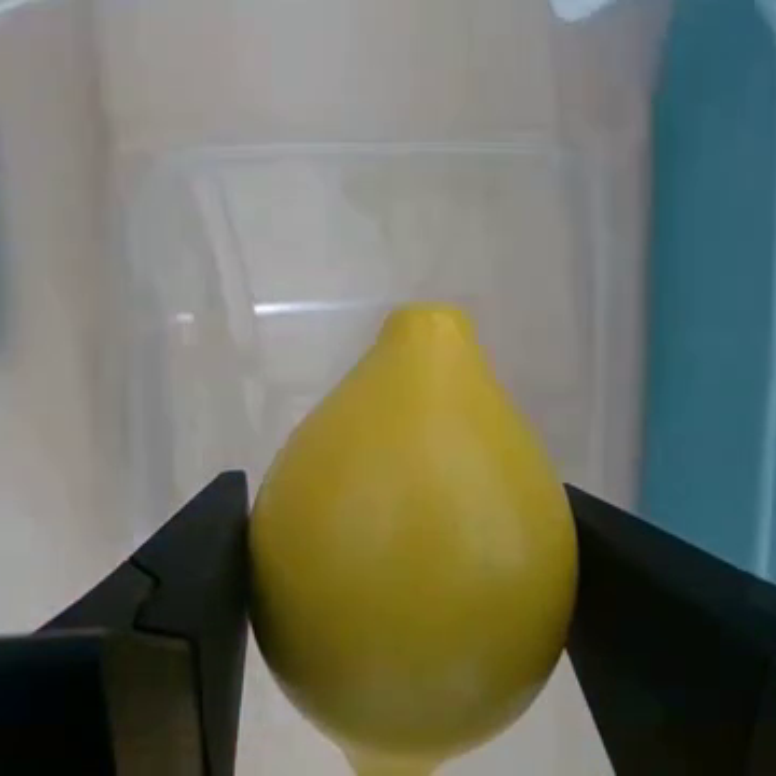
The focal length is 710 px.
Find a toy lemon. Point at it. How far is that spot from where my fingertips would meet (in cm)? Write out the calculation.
Where the fingertips would meet: at (402, 512), depth ≈ 10.9 cm
Toy lemon: at (414, 535), depth ≈ 7.9 cm
Ahead = object depth - fingertip depth = 7.9 - 10.9 = -3.0 cm
Right of the fingertips ≈ -0.1 cm
Down from the fingertips ≈ -0.2 cm
Total distance = √(ahead² + right² + down²) = √((-3.0)² + (-0.1)² + (-0.2)²) = 3.0 cm
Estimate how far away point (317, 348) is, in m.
0.181
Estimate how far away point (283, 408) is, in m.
0.184
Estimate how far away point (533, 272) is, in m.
0.173
